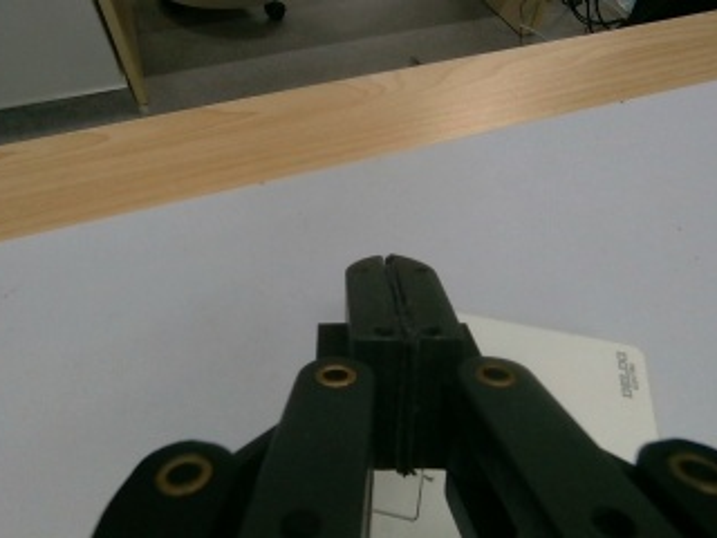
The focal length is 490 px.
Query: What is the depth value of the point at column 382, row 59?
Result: roughly 142 cm
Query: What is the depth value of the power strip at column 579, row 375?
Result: roughly 15 cm
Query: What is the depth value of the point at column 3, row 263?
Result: roughly 19 cm
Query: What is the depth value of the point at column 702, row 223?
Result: roughly 22 cm
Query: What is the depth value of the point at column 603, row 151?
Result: roughly 25 cm
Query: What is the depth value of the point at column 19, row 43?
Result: roughly 103 cm
